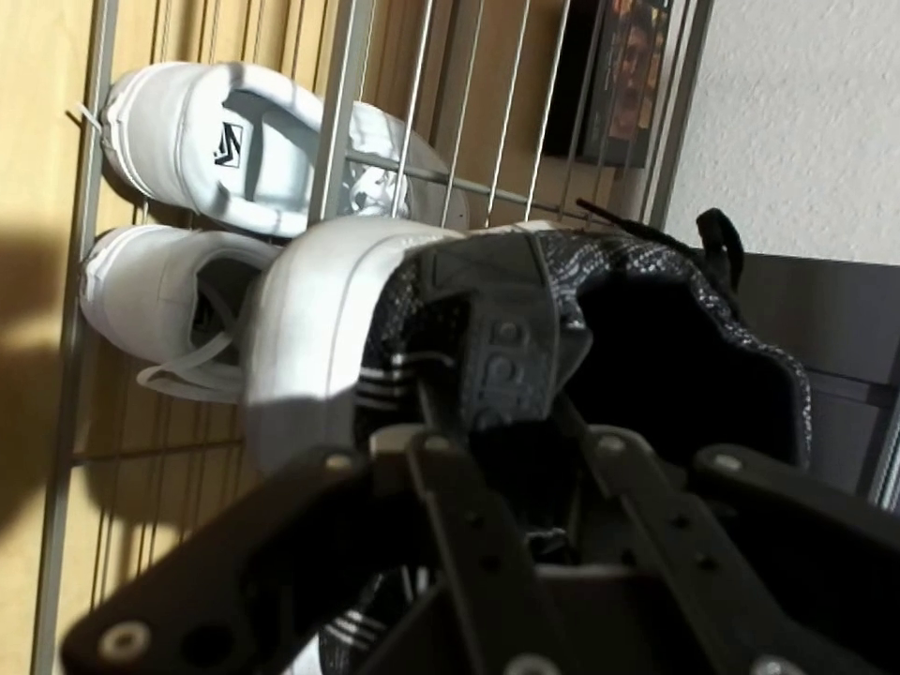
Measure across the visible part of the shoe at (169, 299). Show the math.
Real span: about 8.5 cm
Endpoints: (147, 386), (188, 230)
Span in the image = sqrt((188 - 147)^2 + (386 - 230)^2) = 161 px
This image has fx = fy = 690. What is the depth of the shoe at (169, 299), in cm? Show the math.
Depth = focal length * real span / span in the image = 690 * 8.5 / 161 = 36.4 cm
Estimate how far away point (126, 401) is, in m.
0.460
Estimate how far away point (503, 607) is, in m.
0.078
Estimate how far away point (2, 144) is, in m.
0.374
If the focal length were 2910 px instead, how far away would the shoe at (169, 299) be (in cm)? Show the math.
Depth = focal length * real span / span in the image = 2910 * 8.5 / 161 = 153.6 cm
